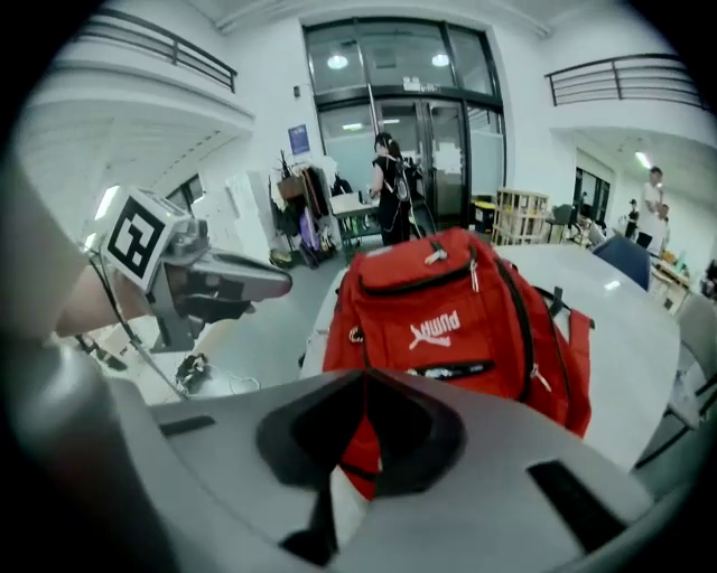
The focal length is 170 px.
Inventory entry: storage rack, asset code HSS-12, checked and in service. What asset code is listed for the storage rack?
The storage rack's asset code is HSS-12.
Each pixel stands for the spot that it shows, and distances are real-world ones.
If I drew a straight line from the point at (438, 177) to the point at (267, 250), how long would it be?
~3223 mm
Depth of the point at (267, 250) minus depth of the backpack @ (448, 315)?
~2211 mm
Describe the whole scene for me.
This is a bright indoor room with white walls, railed upper levels and tall glass doors at the back. A bag sits on a white table in front of the gripper, and another gripper-like device with a black-and-white square marker is on the left. A few people are in the background, along with a rack of hanging clothes, chairs and other tables.
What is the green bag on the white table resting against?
The bag on the white table is red, not green, and it doesn't appear to be leaning on anything.
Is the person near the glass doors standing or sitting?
The person near the glass doors is standing.
